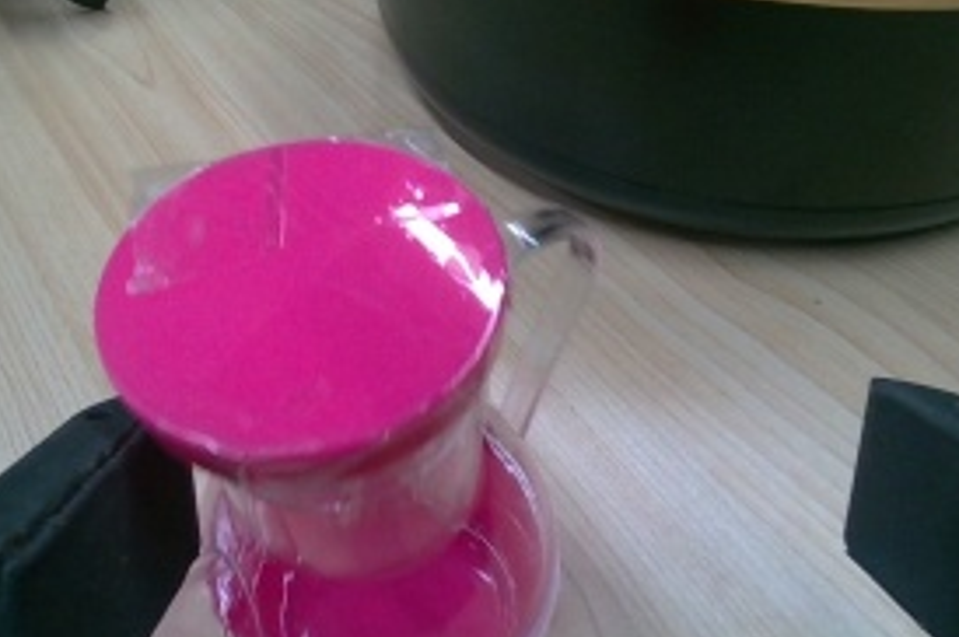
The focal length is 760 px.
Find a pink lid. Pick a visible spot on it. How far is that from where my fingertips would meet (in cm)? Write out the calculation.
Where the fingertips would meet: pixel (510, 404), depth ≈ 11.2 cm
Pink lid: pixel (306, 278), depth ≈ 7.5 cm
Ahead = object depth − fingertip depth = 7.5 − 11.2 = -3.7 cm
Right of the fingertips ≈ -2.3 cm
Down from the fingertips ≈ -1.5 cm
Straight-line distance = √(ahead² + right² + down²) = √((-3.7)² + (-2.3)² + (-1.5)²) = 4.6 cm
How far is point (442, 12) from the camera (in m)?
0.217
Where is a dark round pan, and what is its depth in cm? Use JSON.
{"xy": [747, 89], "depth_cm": 18.1}
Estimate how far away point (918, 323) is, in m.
0.217
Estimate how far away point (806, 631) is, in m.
0.170
